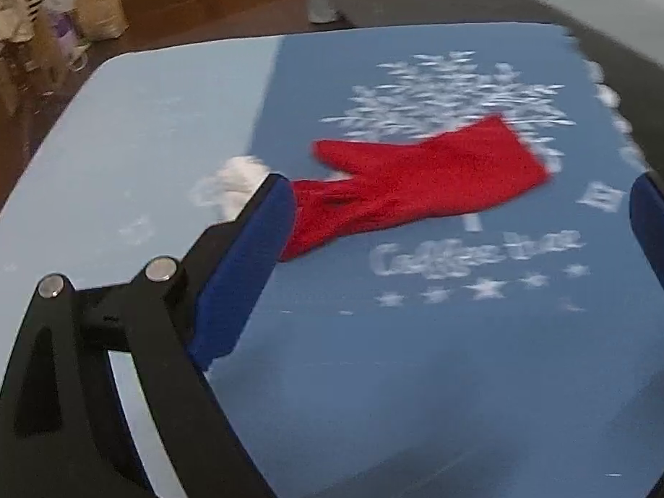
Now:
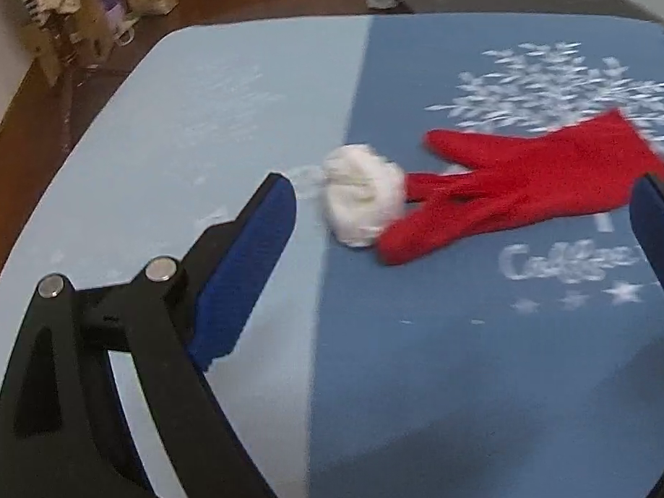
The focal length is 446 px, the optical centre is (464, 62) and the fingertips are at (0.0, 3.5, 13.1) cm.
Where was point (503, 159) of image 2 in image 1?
[377, 165]
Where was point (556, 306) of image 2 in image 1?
[420, 300]
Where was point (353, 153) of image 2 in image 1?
[239, 163]
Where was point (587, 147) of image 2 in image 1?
[462, 151]
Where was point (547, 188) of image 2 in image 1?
[418, 191]
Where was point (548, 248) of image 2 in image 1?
[416, 246]
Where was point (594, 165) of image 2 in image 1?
[468, 169]
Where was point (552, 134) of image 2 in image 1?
[429, 140]
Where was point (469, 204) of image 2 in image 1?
[343, 208]
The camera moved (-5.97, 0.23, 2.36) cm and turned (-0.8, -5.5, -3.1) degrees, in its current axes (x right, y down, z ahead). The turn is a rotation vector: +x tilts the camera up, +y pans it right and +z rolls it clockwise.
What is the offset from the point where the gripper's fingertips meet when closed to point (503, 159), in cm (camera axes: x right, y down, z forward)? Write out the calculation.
Same point in image 1: (377, 165)
Lens distortion: small
Without the rotation = (377, 165) rotated by (0.8, 5.5, 3.1) degrees = (416, 153)
Disparity in x = 416 - 503 = -87 px
Pixels from centre = 416 - 464 = -48 px
Depth = (focal length * move right - pixels from centre * move ahead) / disparity = (446 * (-5.97) - (-48) * 2.36) / (-87) = (-2662.62 - (-113.28)) / (-87) = -2549.34 / (-87) = 29.3 cm
Right of the camera = (x - centre x) * depth / focal length = (503 - 464) * 29.3 / 446 = 2.6 cm
Down from the camera = (y - centre y) * depth / focal length = (159 - 62) * 29.3 / 446 = 6.4 cm
From the fingertips = (right, down, depth) - fingertips = (2.6, 6.4, 29.3) - (0.0, 3.5, 13.1) = (2.6, 2.9, 16.2) cm
Between the fingers? no
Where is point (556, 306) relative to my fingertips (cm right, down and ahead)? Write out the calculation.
Same point in image 1: (420, 300)
Lens distortion: too large to triangulate
Depth by eye: about 20.7 cm
Right of the camera: about 4.9 cm
Down from the camera: about 13.0 cm
From the fingertips = (right, down, depth) - fingertips = (4.9, 13.0, 20.7) - (0.0, 3.5, 13.1) = (4.9, 9.5, 7.6) cm
Between the fingers? no
